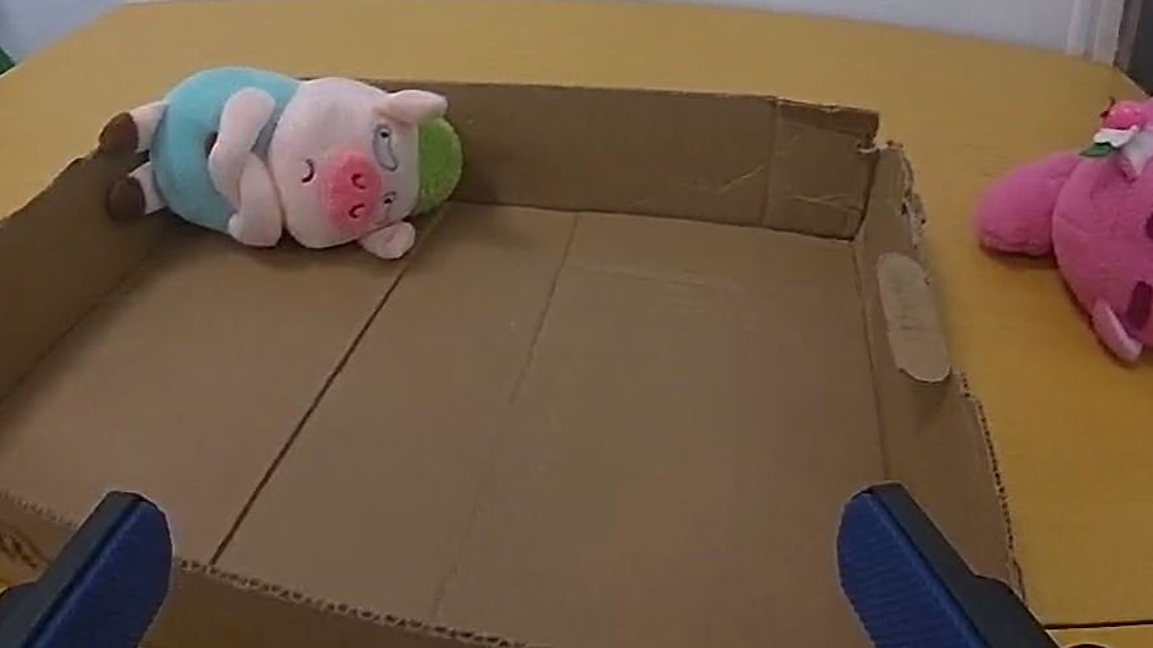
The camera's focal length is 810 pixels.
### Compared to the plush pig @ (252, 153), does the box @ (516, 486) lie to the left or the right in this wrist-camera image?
right

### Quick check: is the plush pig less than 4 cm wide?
No

